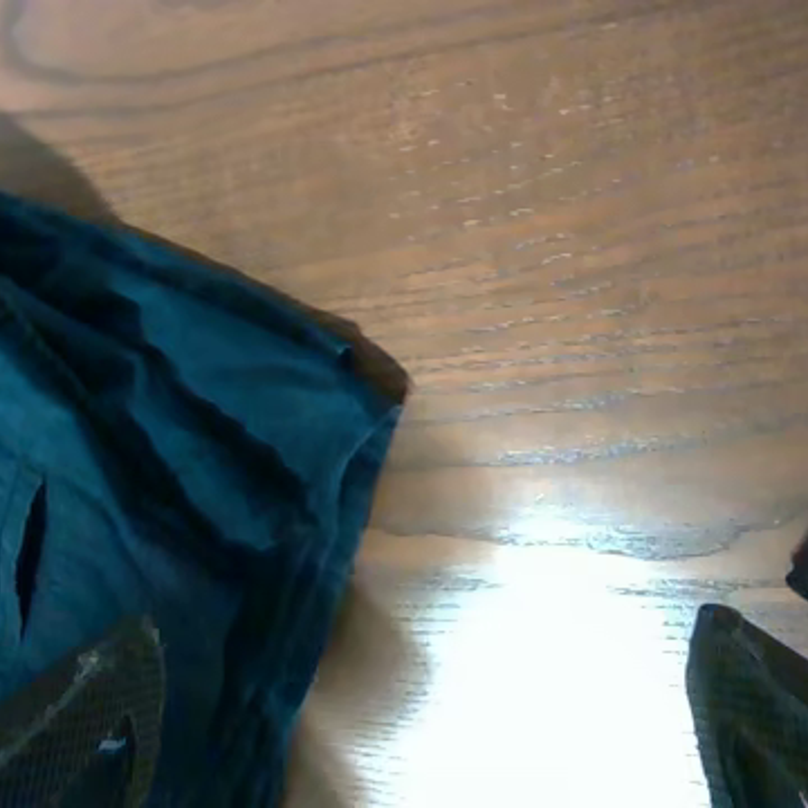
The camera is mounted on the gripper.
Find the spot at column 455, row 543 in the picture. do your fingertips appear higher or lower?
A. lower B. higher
A. lower
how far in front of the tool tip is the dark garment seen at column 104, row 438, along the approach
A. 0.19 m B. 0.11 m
A. 0.19 m
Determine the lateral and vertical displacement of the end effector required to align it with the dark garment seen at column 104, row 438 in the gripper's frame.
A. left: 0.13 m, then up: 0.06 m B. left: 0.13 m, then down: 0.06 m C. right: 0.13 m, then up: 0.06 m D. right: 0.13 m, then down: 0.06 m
B. left: 0.13 m, then down: 0.06 m
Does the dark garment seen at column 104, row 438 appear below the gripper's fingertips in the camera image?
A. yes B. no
B. no
